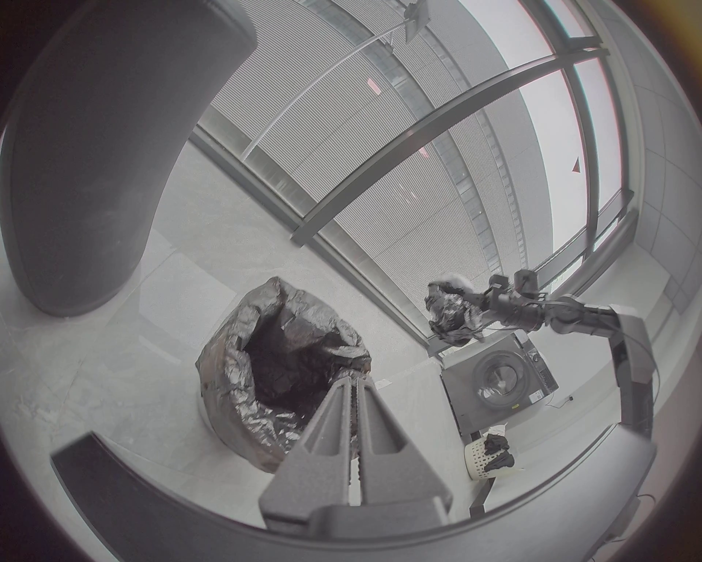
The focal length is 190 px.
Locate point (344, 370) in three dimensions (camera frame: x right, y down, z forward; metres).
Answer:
(-0.010, 0.118, 0.237)

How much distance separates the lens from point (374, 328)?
925 mm

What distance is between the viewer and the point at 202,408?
0.224 meters

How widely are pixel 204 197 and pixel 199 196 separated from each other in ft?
0.060

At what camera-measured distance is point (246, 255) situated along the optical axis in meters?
0.513

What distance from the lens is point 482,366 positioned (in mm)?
1204

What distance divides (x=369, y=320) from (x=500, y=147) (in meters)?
1.084

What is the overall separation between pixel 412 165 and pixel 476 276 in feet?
2.745

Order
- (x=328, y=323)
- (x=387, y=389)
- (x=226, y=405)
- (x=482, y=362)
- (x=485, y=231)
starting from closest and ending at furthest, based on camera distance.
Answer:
(x=226, y=405), (x=328, y=323), (x=387, y=389), (x=485, y=231), (x=482, y=362)

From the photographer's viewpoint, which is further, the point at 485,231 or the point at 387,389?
the point at 485,231

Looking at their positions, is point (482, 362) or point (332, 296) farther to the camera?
point (482, 362)

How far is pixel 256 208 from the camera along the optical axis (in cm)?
67.8

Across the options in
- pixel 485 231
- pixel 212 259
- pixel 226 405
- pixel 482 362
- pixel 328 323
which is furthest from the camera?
pixel 482 362

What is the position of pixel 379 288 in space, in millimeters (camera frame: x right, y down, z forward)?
(161, 38, 1118)

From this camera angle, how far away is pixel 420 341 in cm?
139.4

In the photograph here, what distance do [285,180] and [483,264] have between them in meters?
1.225

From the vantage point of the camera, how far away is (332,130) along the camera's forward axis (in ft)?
2.026

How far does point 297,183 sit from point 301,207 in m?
0.109

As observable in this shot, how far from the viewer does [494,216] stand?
0.869m

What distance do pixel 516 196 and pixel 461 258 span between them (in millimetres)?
487

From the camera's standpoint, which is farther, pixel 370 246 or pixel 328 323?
pixel 370 246

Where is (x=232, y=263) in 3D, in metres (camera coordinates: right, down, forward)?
(-0.322, -0.048, 0.456)

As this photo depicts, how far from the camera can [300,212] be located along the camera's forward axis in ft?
2.705
